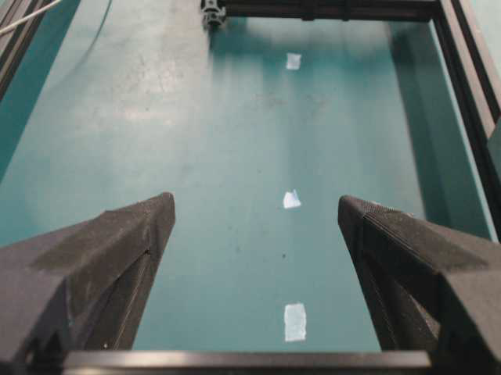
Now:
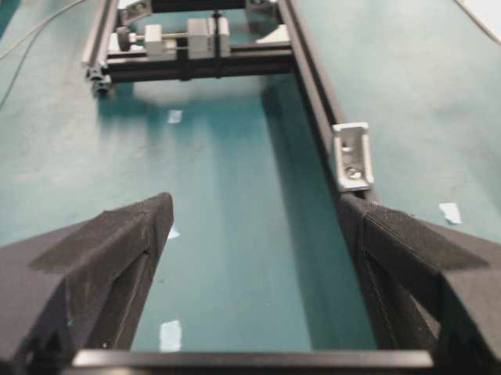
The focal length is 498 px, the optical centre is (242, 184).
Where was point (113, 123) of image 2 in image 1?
[225, 63]
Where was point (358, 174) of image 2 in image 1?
out of view
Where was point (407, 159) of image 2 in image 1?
out of view
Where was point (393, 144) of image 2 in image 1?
out of view
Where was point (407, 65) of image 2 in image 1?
out of view
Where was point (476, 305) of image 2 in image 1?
on the gripper
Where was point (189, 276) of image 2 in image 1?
[312, 252]
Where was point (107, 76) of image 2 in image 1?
[223, 9]
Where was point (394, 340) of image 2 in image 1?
on the gripper
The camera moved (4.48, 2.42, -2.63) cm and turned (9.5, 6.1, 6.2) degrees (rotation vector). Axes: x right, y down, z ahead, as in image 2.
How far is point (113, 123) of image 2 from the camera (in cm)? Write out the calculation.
Match in image 1: (225, 63)
Lens distortion: small
With the camera's turn undone = (225, 63) rotated by (-9.5, -6.1, -6.2) degrees = (164, 152)
Shift in x = 164 - 113 = 51 px
Pixels from centre = 164 - 242 = -78 px
Depth = (focal length × move right - pixels from centre × move ahead) / shift = (498 × 4.48 - (-78) × (-2.63)) / 51 = (2231.04 - 205.14) / 51 = 2025.9 / 51 = 39.7 cm
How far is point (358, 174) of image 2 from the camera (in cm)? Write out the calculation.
Match in image 1: out of view, so can't triangulate
Estimated depth ≈ 26.8 cm
